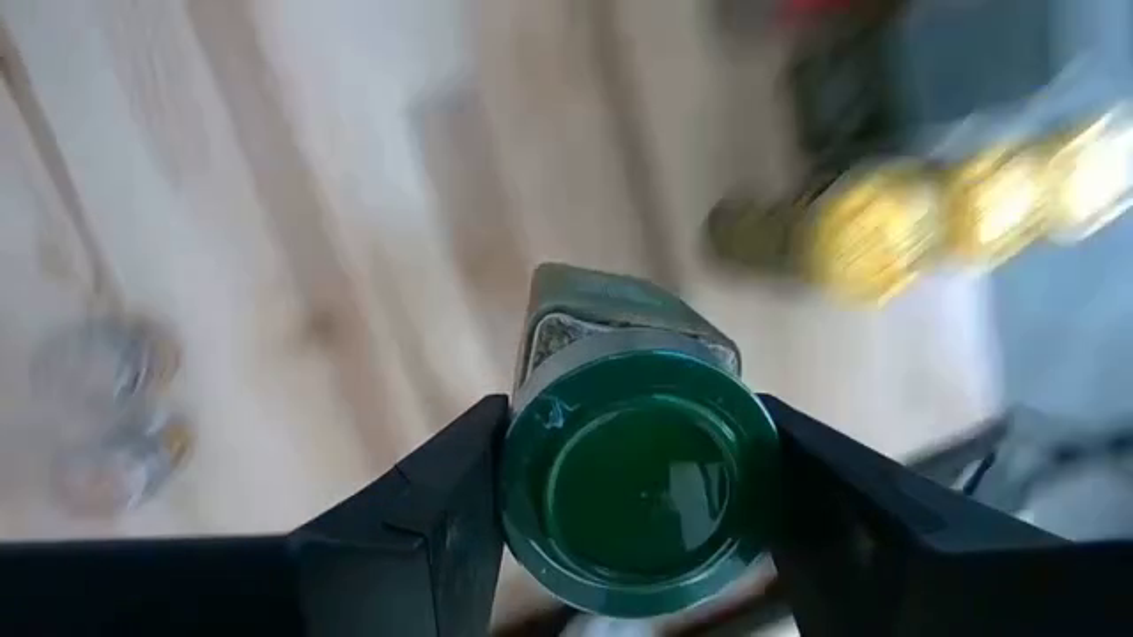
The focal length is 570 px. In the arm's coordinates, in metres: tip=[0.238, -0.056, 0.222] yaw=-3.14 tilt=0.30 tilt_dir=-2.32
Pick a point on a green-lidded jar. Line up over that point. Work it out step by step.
Green-lidded jar: at (639, 475)
Going straight down, the gripper lands at: (631, 420)
Gap right in the image: about -0.006 m
Gap up in the image: about 0.000 m
Image right, in the arm's axes = (cos(yaw), sin(yaw)) = (cos(-3.14), sin(-3.14)) = (-1.000, -0.002)
Image up, in the arm's axes = (-sin(yaw), cos(yaw)) = (0.002, -1.000)
Move = gap right * image right + gap up * image up = -0.006 * (-1.000, -0.002) + 0.000 * (0.002, -1.000) = (0.006, 0.000) m
New position = tip + move = (0.238, -0.056) + (0.006, 0.000) = (0.244, -0.056) m
Distance to move = sqrt(0.006^2 + 0.000^2) = 0.006 m
Lined up already (within 0.02 m)? 0.006 < 0.02, so yes
